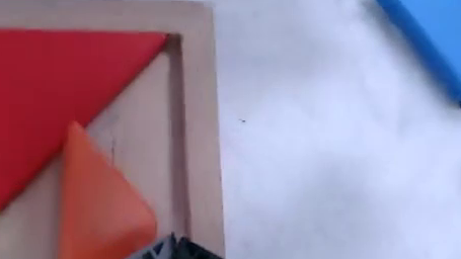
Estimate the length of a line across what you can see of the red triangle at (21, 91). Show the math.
Physical size ≈ 4.4 cm
Edges: (20, 191), (22, 31)
Apparent size = √((22 − 20)² + (191 − 31)²) = 160 px
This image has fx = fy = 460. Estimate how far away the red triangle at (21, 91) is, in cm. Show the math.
Depth = focal length × physical size / apparent size = 460 × 4.4 / 160 = 12.7 cm
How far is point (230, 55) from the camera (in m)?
0.143
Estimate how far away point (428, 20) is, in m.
0.144
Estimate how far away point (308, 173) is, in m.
0.145
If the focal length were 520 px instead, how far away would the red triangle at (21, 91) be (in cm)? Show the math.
Depth = focal length × physical size / apparent size = 520 × 4.4 / 160 = 14.3 cm
